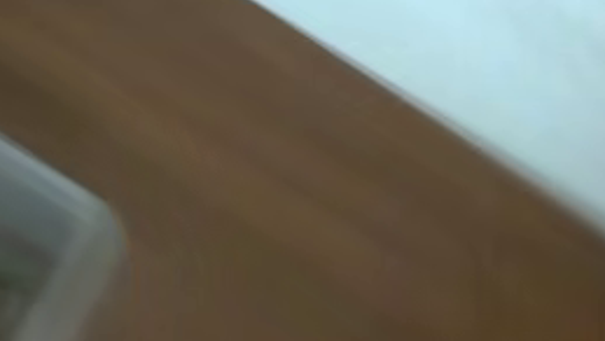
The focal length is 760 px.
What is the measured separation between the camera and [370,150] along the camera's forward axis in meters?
0.54

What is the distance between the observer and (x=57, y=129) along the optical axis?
0.46 metres

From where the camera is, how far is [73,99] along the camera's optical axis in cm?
46.6

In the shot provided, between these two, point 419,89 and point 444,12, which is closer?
point 444,12

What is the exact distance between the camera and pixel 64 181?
44.6 centimetres

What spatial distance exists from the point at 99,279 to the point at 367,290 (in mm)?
169

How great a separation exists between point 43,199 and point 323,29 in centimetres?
23.1

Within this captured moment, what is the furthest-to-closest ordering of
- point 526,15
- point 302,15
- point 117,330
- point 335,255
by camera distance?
point 302,15
point 335,255
point 526,15
point 117,330

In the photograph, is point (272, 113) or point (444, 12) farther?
point (272, 113)

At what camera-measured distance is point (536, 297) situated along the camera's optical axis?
54.1cm

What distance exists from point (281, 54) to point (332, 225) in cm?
12.7

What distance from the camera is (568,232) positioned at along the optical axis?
57.4cm

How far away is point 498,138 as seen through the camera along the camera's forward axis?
0.56 m

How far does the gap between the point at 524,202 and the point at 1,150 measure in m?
0.36

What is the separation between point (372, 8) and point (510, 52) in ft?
0.31

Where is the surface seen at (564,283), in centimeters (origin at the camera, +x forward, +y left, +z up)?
(55.6, -18.2, -7.8)

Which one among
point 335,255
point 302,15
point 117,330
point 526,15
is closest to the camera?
point 117,330

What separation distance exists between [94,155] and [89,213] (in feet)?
0.12

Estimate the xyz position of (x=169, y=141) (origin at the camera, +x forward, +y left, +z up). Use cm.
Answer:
(48.1, 8.5, 1.9)

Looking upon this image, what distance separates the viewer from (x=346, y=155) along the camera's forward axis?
20.74 inches

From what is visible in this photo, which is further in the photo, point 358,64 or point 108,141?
point 358,64

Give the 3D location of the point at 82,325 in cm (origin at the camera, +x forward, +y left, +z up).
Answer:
(42.3, 12.2, -8.5)

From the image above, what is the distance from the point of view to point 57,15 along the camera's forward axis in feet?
1.58
